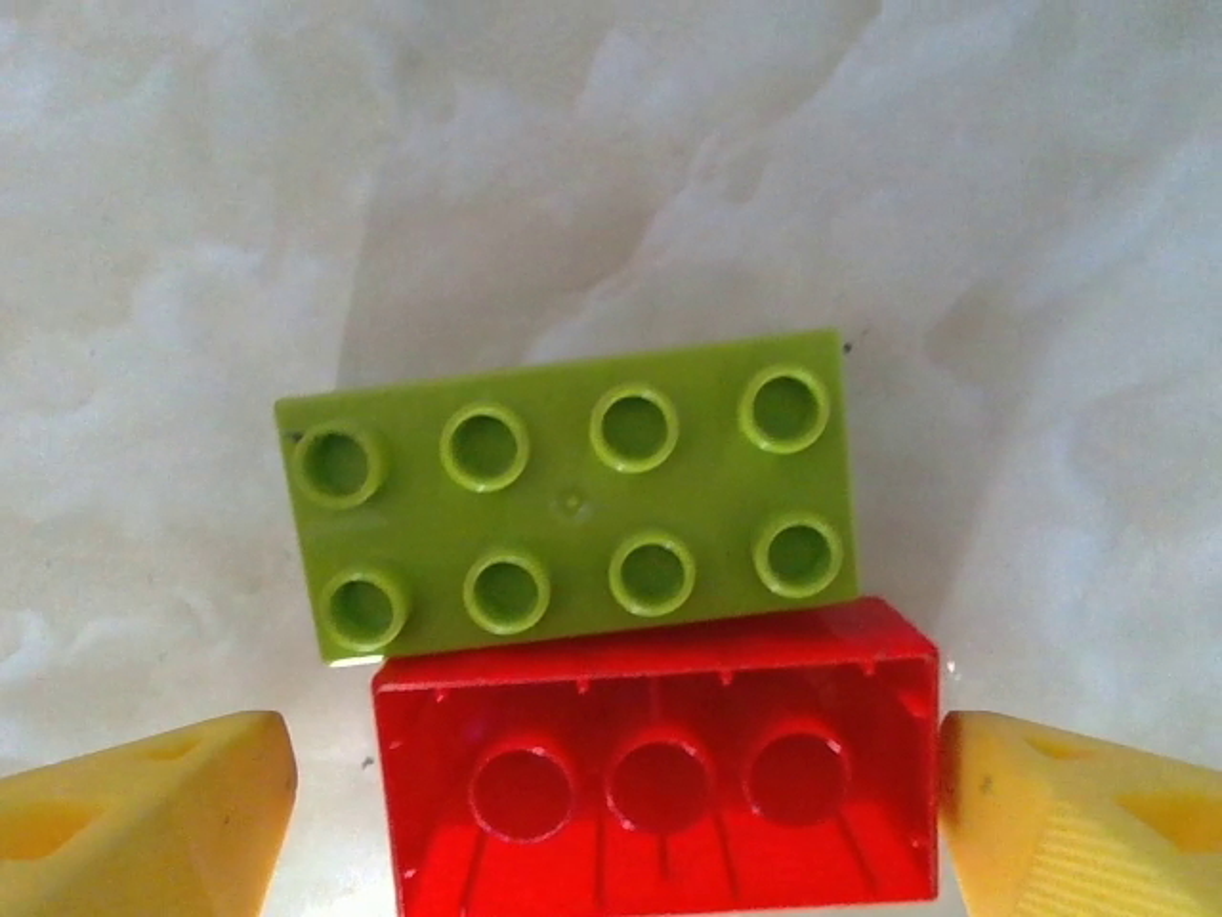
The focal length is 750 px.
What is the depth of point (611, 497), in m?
0.082
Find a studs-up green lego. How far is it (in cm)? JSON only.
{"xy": [642, 488], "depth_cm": 8.2}
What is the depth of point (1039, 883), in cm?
7.4
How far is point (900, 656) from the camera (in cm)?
8.3
